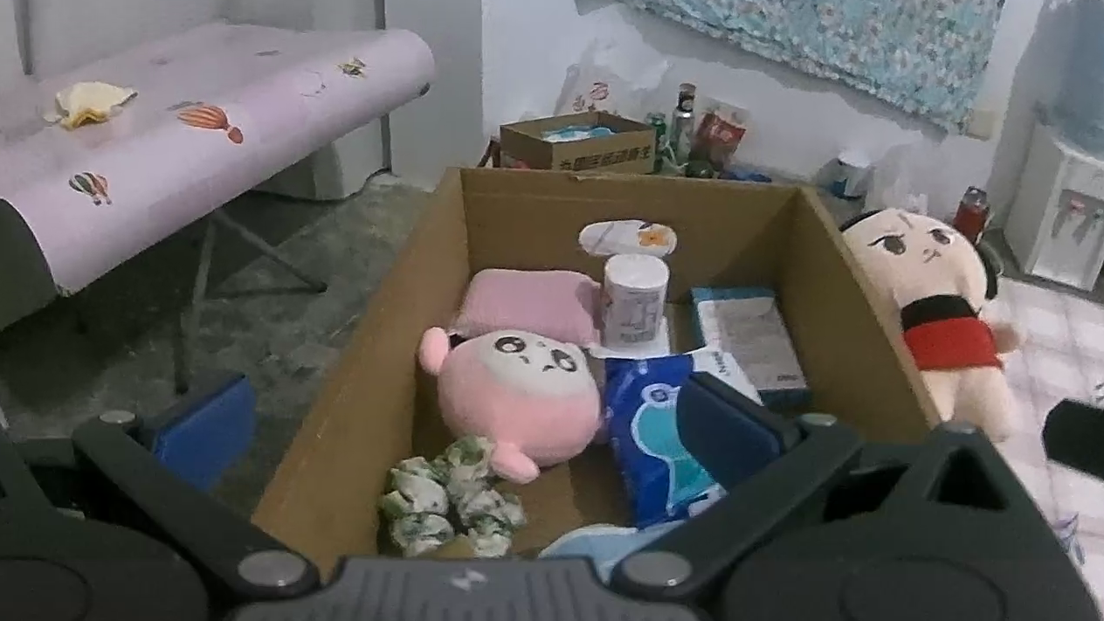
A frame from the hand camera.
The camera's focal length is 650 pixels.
A grasp on the pink plush seen at (515,389) requires a jaw opening of about 8.9 centimetres.
The Euclidean distance from the blue tissue pack seen at (666,484) to the cardboard box seen at (627,153) measures 123.0 centimetres.
Given the cardboard box seen at (627,153) and the blue tissue pack, the farther one from the lens is the cardboard box.
